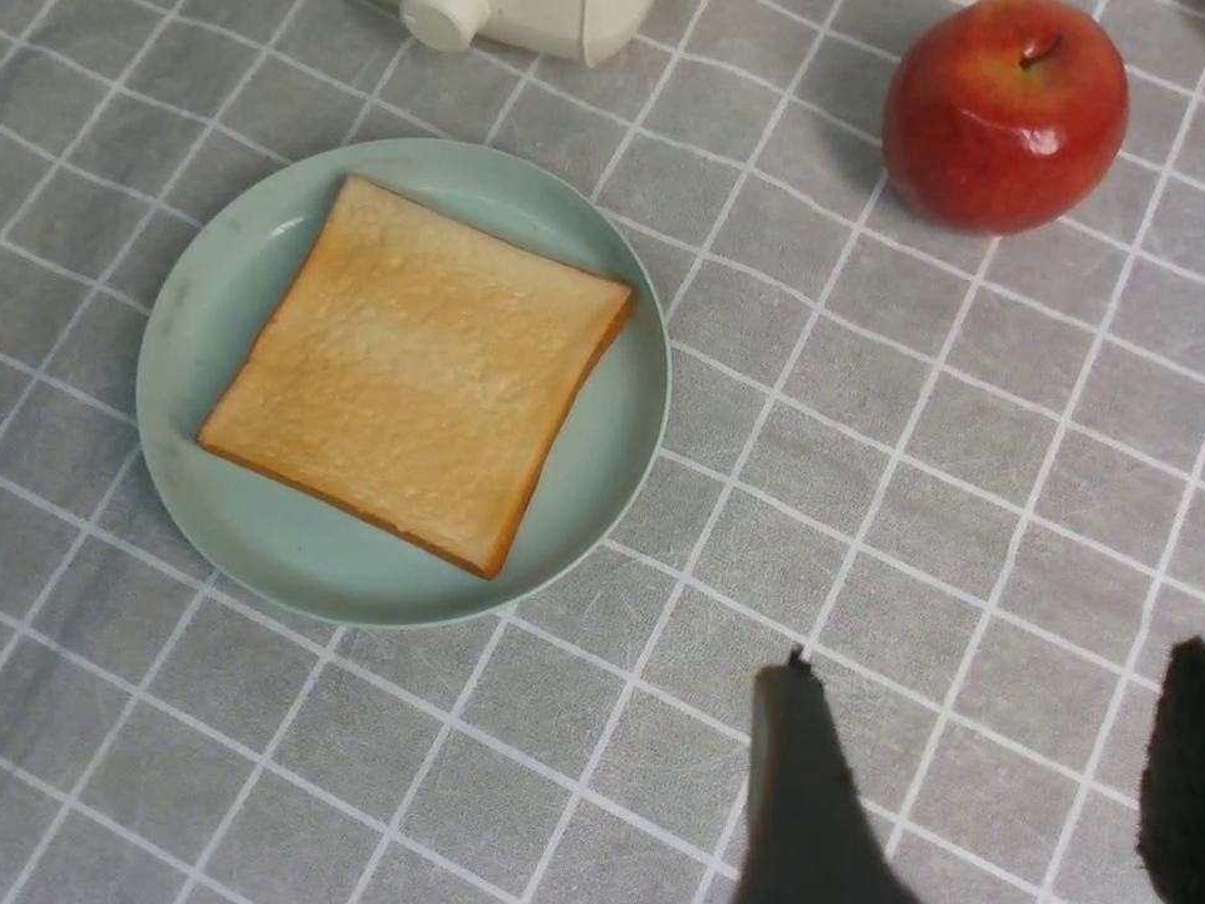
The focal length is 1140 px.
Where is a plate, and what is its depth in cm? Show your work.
Location: (286, 544)
Edges: (137, 382), (669, 382)
Size in the image = 669 - 137 = 532 px
Real size ~ 18.8 cm
Depth = focal length * real size / size in the image = 1140 * 18.8 / 532 = 40.3 cm
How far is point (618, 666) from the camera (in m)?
0.38
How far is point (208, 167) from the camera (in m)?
0.45
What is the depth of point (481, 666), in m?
0.39
